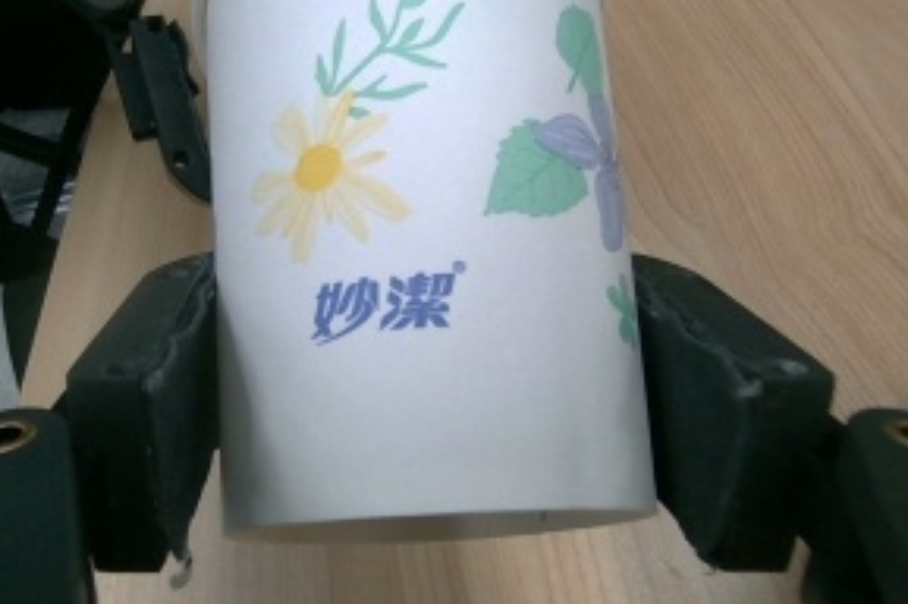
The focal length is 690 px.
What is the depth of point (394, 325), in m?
0.069
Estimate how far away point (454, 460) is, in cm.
6.6
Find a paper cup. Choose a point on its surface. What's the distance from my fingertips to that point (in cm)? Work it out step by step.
Where the fingertips would meet: at (413, 306), depth ≈ 11.2 cm
Paper cup: at (438, 416), depth ≈ 6.7 cm
Ahead = object depth - fingertip depth = 6.7 - 11.2 = -4.5 cm
Right of the fingertips ≈ -0.1 cm
Down from the fingertips ≈ 0.8 cm
Distance = sqrt(ahead^2 + right^2 + down^2) = sqrt((-4.5)^2 + (-0.1)^2 + 0.8^2) = 4.6 cm
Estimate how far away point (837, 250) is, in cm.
22.3
